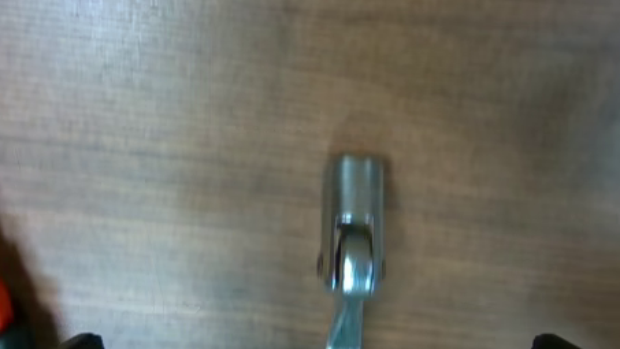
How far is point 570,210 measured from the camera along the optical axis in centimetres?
13.2

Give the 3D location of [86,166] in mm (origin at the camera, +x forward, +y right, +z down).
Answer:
(128, -64, -2)

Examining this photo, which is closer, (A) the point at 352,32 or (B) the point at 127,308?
(A) the point at 352,32

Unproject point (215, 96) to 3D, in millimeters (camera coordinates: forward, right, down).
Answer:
(124, -26, -21)

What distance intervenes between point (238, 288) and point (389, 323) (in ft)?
0.165

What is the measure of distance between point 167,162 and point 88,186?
0.025m

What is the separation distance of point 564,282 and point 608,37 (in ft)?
0.245

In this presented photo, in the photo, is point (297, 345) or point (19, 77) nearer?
point (19, 77)

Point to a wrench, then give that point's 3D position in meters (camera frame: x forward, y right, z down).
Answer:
(353, 225), at (0.111, 0.011, 0.013)

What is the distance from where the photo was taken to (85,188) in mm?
130

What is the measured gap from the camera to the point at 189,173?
0.129 metres

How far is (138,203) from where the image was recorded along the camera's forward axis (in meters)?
0.131

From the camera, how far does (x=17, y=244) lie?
13.5 cm

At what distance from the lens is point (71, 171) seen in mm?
129

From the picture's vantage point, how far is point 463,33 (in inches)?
4.71

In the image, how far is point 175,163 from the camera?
128mm

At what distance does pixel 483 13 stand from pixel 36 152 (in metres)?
0.129
